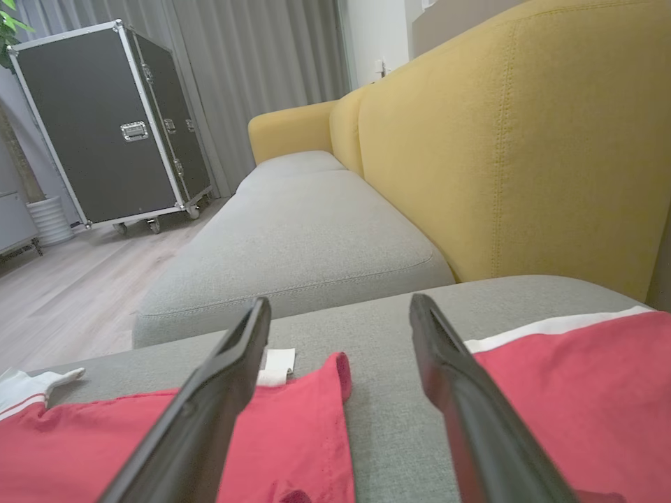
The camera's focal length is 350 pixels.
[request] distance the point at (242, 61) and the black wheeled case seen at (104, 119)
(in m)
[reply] 1.45 metres
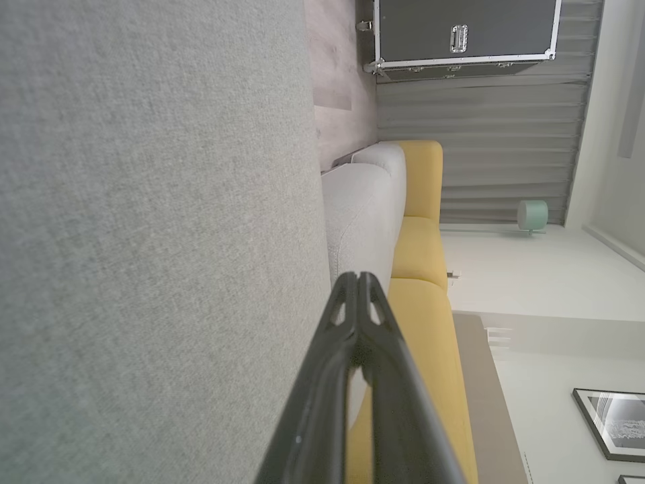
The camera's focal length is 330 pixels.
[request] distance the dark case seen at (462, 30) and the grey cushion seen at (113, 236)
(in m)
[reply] 2.60 metres
